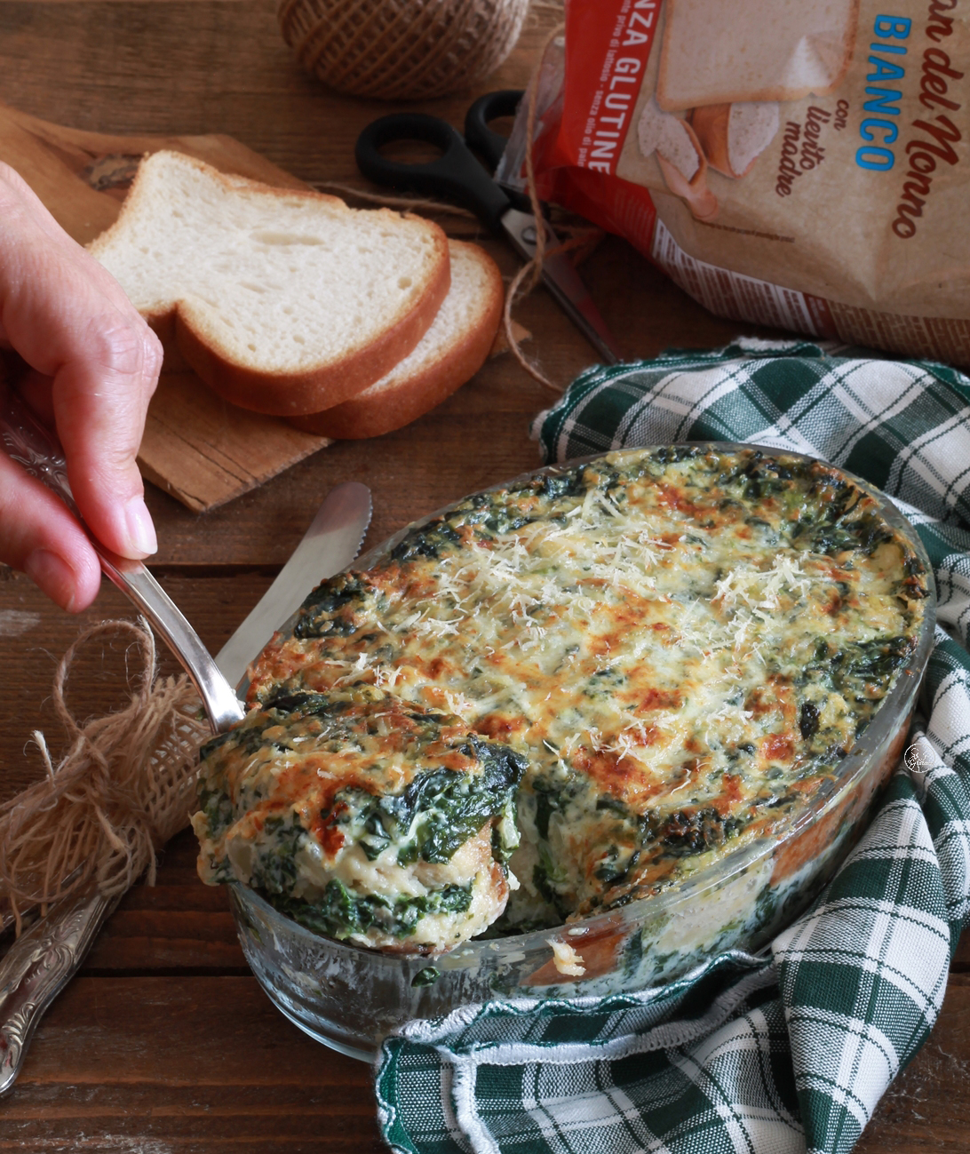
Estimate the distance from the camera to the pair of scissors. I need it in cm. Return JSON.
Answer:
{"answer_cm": 73.8}
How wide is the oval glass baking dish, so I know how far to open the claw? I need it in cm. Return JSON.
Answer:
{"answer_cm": 17.4}
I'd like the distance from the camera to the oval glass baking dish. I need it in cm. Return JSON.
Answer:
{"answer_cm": 45.6}
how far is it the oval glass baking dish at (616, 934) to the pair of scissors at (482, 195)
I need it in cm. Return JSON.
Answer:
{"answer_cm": 37.7}
